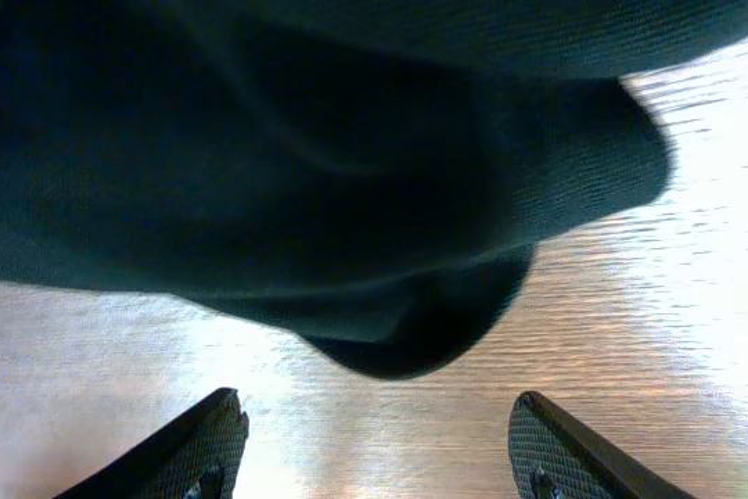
[request] How deep is the black garment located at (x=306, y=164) relative to the fingertips, in the gripper's pointing direction (cm)? Just the number.
[reply] 2.6
[request] what's the in-plane offset to the black garment from the tool tip's line
(in cm) Just the number. Positive means right and up.
[reply] (-1.5, 4.7)
